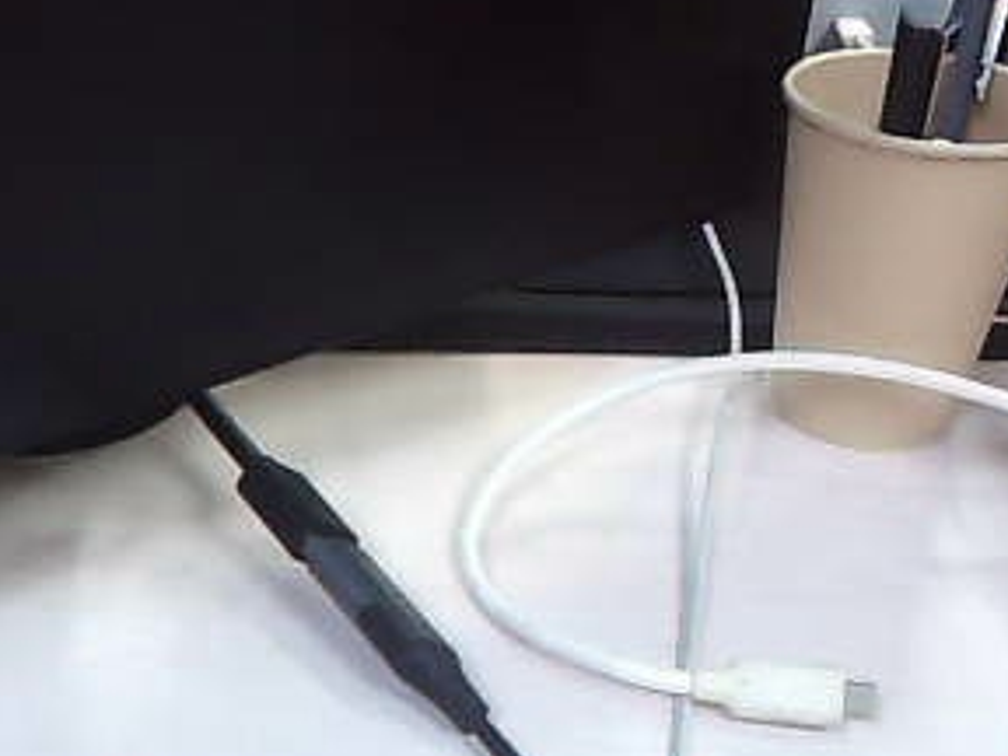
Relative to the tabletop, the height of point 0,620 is 0.0 cm.
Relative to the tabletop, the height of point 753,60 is 9.6 cm.
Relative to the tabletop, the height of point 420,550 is 0.0 cm.
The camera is 22.8 cm above the tabletop.
